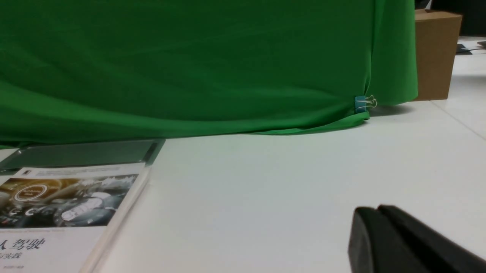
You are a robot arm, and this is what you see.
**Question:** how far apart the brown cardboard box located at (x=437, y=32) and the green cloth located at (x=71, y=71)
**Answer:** 0.675 m

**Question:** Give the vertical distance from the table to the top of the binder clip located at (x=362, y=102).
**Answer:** 0.044 m

